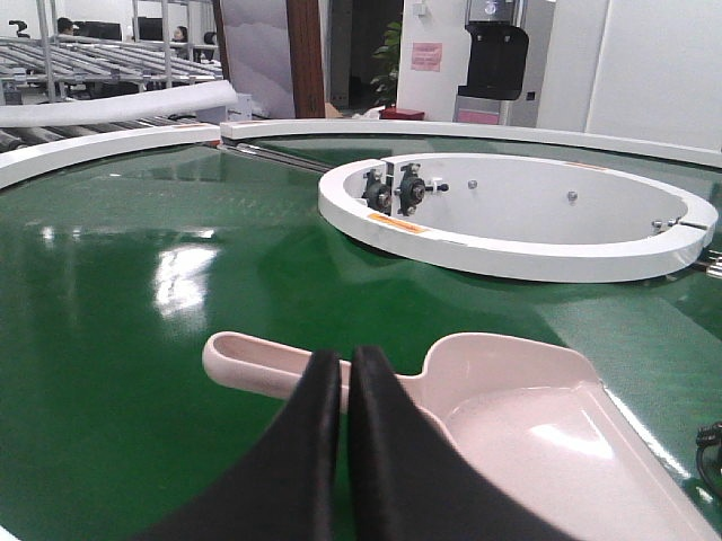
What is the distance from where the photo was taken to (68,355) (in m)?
0.446

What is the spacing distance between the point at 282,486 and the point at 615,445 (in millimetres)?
365

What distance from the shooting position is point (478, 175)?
3.828 ft

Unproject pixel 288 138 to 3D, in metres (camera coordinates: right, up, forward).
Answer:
(-0.158, 0.293, 1.515)

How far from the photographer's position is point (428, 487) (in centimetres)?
7.4

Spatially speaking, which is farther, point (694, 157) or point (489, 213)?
point (694, 157)

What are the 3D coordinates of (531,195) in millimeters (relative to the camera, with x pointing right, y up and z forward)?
(382, 103, 1151)

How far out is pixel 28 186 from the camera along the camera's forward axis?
0.900 m

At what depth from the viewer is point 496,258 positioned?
622 mm

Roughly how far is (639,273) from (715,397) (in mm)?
223

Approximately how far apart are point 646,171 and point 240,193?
37.94 inches

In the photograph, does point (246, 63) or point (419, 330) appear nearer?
point (419, 330)

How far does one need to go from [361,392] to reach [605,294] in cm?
57.1

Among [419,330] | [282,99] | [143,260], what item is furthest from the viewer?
[282,99]

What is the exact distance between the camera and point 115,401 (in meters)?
0.394

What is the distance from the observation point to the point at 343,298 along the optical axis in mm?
573

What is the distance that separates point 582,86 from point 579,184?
2.784 m

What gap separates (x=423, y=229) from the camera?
675 millimetres

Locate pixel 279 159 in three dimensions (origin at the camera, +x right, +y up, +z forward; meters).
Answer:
(-0.148, 0.191, 1.232)

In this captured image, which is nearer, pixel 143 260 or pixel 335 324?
pixel 335 324

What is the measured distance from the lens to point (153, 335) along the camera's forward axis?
1.580 ft

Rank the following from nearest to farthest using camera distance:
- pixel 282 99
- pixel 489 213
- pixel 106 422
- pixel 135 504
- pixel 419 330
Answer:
pixel 135 504
pixel 106 422
pixel 419 330
pixel 489 213
pixel 282 99

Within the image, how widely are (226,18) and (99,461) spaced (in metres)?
2.081
